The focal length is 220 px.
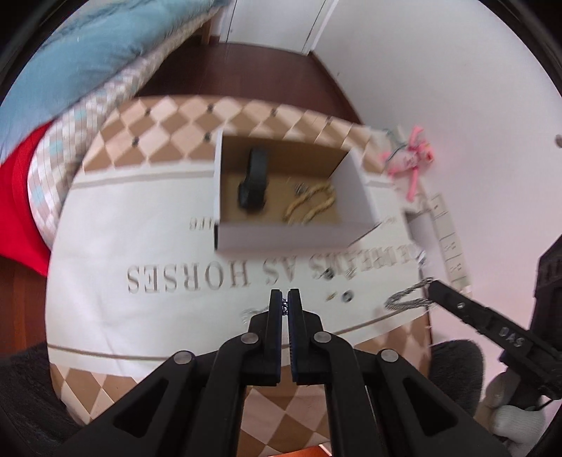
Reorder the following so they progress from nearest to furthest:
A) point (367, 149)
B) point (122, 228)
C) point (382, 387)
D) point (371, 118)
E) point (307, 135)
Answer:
1. point (382, 387)
2. point (122, 228)
3. point (307, 135)
4. point (367, 149)
5. point (371, 118)

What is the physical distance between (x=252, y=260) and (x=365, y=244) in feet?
0.566

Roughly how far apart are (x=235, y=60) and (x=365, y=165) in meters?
1.634

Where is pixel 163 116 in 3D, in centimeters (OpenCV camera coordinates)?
(-21.0, -21.7, 29.5)

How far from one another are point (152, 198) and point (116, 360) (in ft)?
0.669

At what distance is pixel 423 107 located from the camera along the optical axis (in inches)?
27.57

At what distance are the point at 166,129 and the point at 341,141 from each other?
32.9 centimetres

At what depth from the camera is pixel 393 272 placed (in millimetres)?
307

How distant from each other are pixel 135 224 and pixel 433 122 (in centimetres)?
107.7

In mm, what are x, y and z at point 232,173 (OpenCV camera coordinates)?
(-70, -91, 284)

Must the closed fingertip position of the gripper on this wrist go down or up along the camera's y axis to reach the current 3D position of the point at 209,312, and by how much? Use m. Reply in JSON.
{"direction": "down", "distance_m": 0.044}

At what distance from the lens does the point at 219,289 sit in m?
0.226

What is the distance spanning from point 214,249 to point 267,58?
6.483 feet

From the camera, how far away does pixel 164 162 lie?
0.264 m

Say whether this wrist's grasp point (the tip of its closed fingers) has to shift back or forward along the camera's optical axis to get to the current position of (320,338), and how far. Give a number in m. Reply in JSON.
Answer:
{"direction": "back", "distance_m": 0.052}

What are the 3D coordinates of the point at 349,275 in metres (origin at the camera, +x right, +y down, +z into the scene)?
(0.091, 0.050, 0.280)

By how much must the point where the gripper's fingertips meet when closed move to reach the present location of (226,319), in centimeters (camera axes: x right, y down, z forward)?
(-6.0, 5.2, 8.5)

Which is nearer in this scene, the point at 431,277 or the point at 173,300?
the point at 173,300

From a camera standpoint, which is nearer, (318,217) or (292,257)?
(292,257)

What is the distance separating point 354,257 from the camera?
0.965 feet

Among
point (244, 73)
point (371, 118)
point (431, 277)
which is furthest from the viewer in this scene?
point (244, 73)

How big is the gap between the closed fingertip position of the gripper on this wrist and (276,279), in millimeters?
120

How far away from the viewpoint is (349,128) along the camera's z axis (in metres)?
0.425

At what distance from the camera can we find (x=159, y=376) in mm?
52

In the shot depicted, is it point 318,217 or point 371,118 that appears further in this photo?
point 371,118

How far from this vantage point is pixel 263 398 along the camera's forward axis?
190 mm

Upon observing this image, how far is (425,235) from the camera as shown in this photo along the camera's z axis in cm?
79.9
